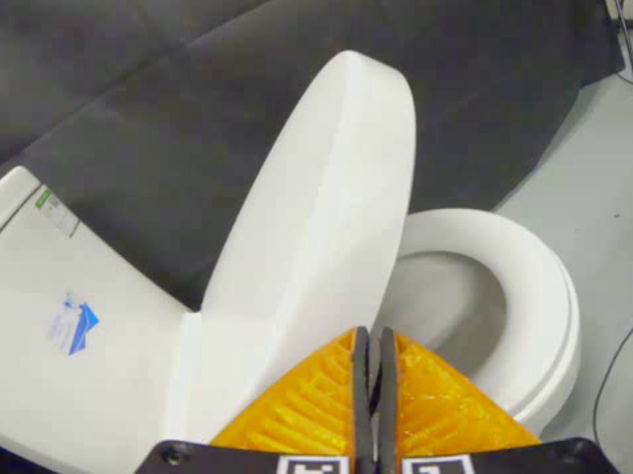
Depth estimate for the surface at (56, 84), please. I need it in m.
Somewhere near 0.555 metres.

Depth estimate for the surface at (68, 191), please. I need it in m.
Somewhere near 0.649 metres.

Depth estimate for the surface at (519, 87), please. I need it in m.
Somewhere near 0.799 metres.

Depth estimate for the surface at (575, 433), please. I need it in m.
Somewhere near 0.482 metres.

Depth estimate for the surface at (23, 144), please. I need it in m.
Somewhere near 0.584 metres.

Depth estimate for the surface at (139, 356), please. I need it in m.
Somewhere near 0.466 metres.

